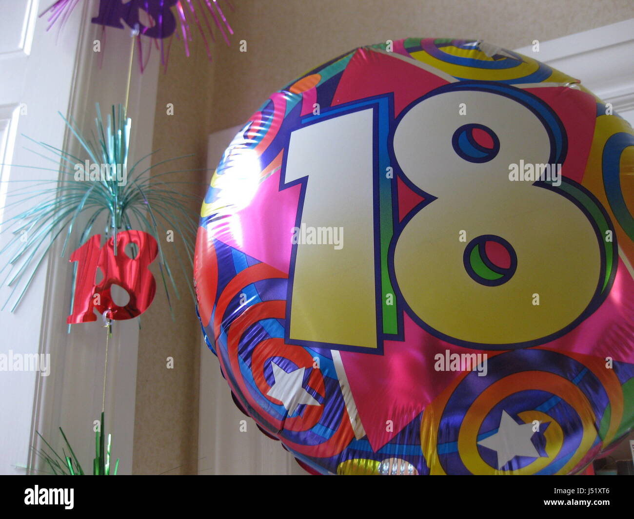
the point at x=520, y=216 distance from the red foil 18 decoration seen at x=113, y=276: 22.3 inches
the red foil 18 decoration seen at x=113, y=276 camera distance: 44.1 inches
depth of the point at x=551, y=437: 31.6 inches
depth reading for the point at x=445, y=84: 34.5 inches
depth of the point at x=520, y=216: 31.8 inches
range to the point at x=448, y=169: 32.6 inches
